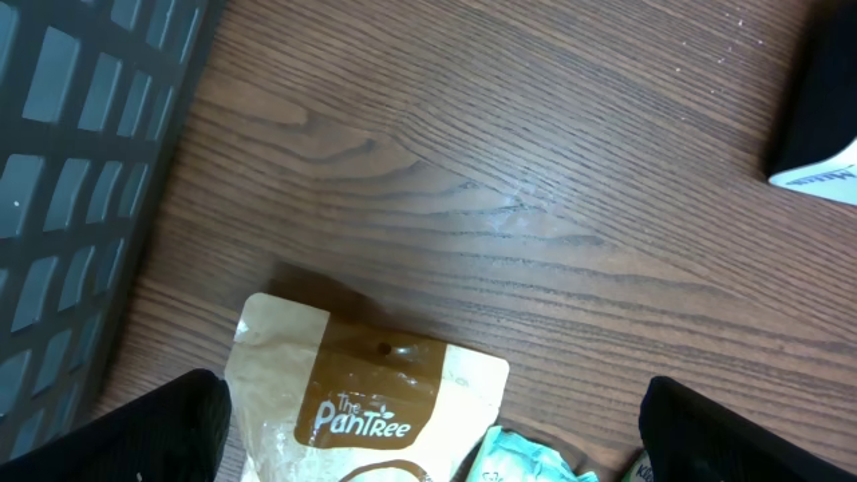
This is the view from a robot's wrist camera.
Tell me the sideways distance I'd have to cover to line up with the tan PanTree pouch. Give it in m. Left 0.032 metres
Looking at this wrist-camera photo, should the end effector go up or down to be pointed right at the tan PanTree pouch? Down
How far does the hand need to go straight ahead to be even with the tan PanTree pouch in m? 0.095 metres
